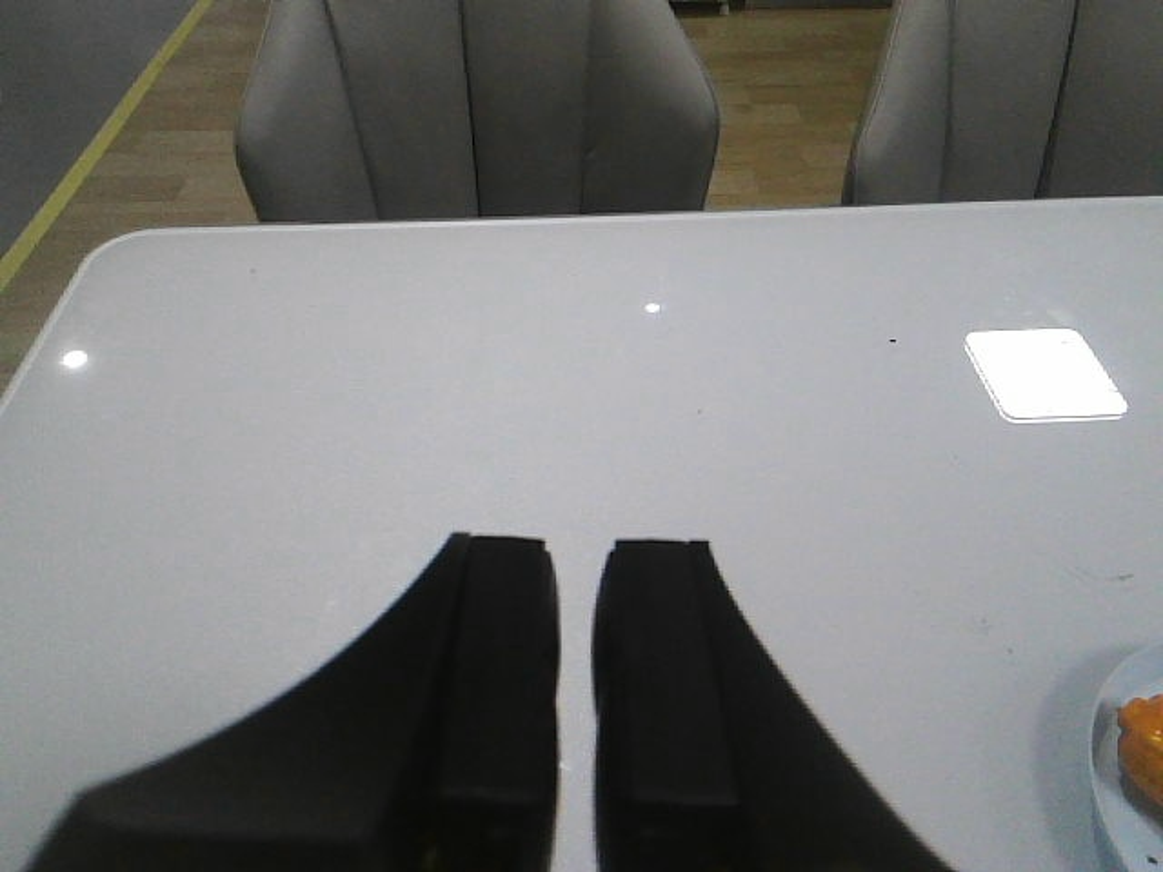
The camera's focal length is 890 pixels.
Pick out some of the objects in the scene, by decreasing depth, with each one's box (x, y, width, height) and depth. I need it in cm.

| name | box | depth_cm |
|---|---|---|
| gray chair | [236, 0, 482, 222] | 95.8 |
| gray chair | [845, 0, 318, 203] | 91.7 |

